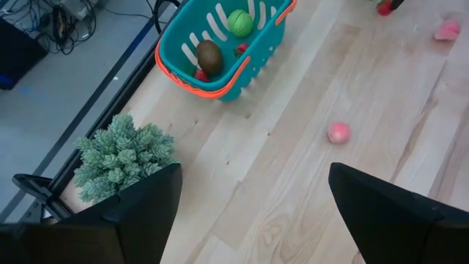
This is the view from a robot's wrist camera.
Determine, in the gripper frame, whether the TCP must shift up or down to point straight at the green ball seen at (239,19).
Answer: up
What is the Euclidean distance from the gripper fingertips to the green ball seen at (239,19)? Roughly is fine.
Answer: 412 millimeters
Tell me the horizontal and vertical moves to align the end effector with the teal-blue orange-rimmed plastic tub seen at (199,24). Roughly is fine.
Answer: left: 80 millimeters / up: 97 millimeters
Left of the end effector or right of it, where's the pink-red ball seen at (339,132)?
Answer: right
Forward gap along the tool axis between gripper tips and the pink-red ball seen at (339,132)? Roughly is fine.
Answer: 237 millimeters
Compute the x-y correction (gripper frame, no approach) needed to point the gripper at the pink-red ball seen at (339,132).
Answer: right: 143 millimeters / down: 63 millimeters
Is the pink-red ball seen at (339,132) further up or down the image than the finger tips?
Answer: up
